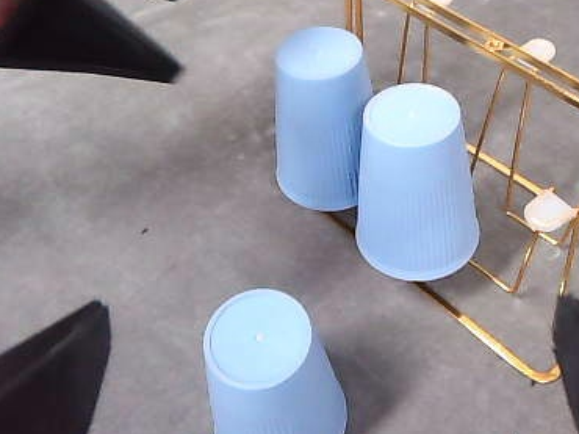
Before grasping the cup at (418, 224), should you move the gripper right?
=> yes
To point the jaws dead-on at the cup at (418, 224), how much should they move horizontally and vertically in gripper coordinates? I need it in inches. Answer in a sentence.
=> The gripper should go 2.0 in to the right and 4.7 in down.
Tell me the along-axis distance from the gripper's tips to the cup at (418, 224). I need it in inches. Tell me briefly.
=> 10.7 in.
